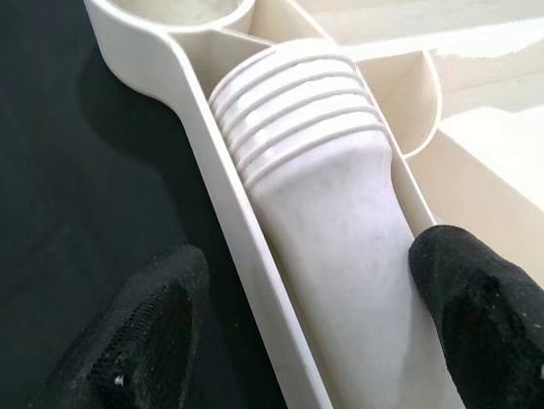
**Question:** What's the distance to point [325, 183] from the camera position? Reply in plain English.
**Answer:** Approximately 10.0 centimetres.

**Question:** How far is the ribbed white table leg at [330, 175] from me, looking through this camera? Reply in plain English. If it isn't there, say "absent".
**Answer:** It's roughly 10.0 centimetres from the lens.

